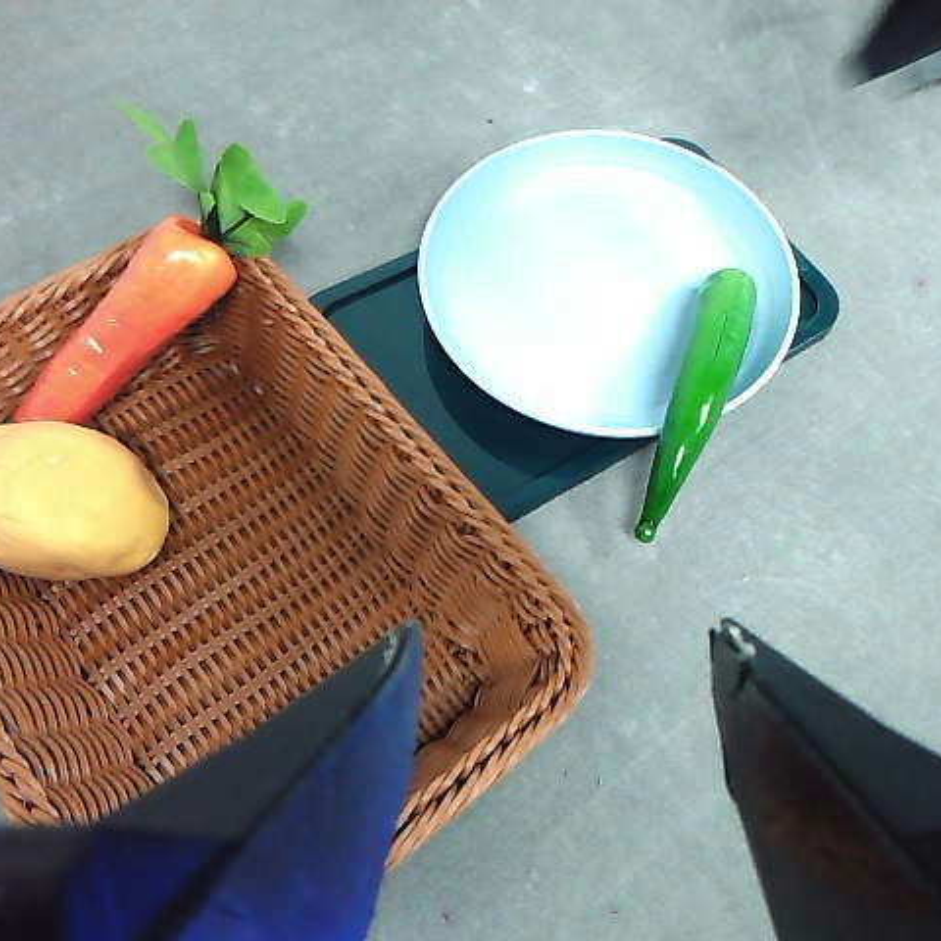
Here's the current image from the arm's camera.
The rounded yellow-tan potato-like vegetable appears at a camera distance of 13.5 inches.
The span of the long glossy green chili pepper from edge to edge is 1.0 inches.
